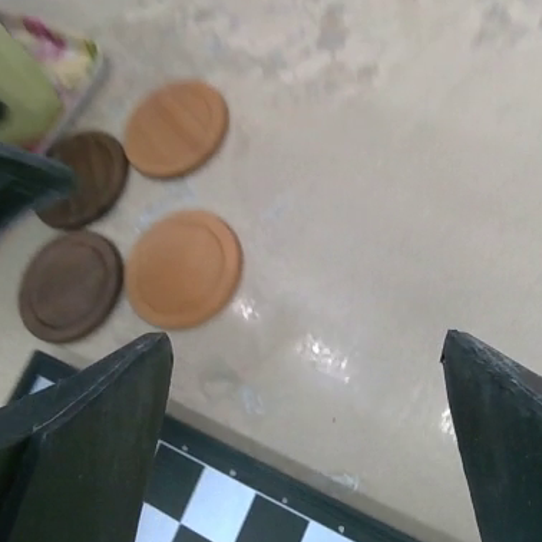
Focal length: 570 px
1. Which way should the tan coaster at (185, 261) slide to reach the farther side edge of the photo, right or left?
right
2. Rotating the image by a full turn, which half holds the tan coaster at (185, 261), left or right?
left
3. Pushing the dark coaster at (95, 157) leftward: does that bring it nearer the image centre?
no
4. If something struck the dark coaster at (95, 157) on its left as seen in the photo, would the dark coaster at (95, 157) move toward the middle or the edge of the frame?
the middle
